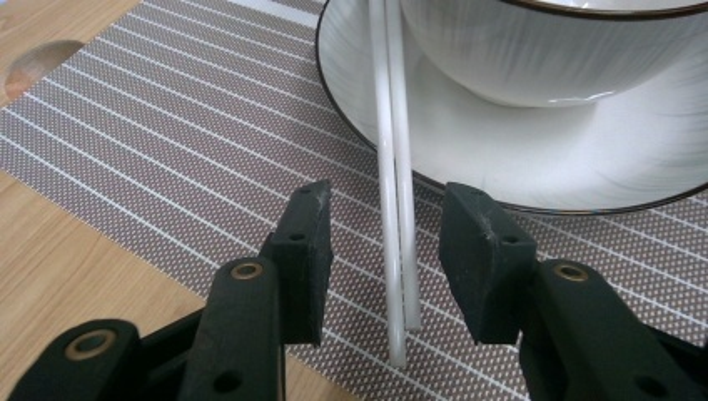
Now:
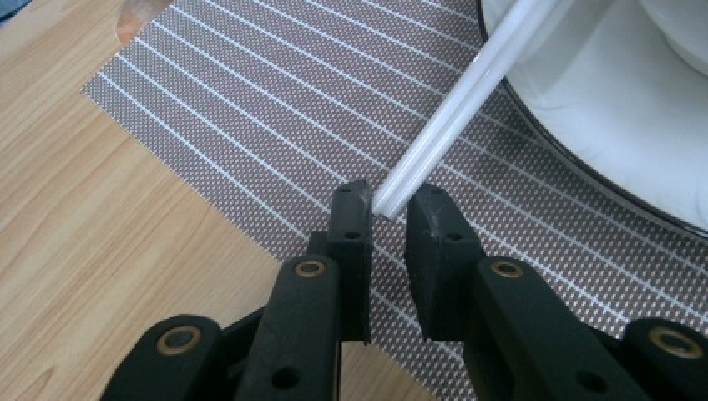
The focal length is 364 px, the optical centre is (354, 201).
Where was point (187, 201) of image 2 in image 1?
[77, 233]
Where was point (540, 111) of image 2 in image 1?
[363, 127]
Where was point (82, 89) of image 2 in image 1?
out of view
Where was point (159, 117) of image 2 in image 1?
[49, 162]
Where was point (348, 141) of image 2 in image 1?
[228, 167]
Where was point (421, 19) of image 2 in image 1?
[288, 69]
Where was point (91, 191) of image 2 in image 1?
out of view
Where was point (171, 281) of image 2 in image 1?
[57, 308]
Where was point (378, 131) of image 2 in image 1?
[254, 157]
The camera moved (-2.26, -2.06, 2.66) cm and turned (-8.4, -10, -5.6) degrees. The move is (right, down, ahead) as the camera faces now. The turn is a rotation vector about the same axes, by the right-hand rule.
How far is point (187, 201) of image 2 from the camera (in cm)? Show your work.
In image 1: (77, 233)
Lens distortion: small
Corrected for the turn = (77, 233) rotated by (8.4, 10, 5.6) degrees = (167, 157)
Shift in y = 157 − 201 = -44 px
Pixels from centre = 157 − 201 = -44 px
Depth = (focal length × move down − pixels from centre × move ahead) ÷ shift = (364 × (-2.06) − (-44) × 2.66) ÷ (-44) = (-749.84 − (-117.04)) ÷ (-44) = -632.8 ÷ (-44) = 14.4 cm
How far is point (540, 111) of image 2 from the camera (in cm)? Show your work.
In image 1: (363, 127)
Lens distortion: small
Corrected for the turn = (363, 127) rotated by (8.4, 10, 5.6) degrees = (440, 71)
Shift in x = 440 − 540 = -100 px
Pixels from centre = 440 − 354 = 86 px
Depth = (focal length × move right − pixels from centre × move ahead) ÷ shift = (364 × (-2.26) − 86 × 2.66) ÷ (-100) = (-822.64 − 228.76) ÷ (-100) = -1051.4 ÷ (-100) = 10.5 cm
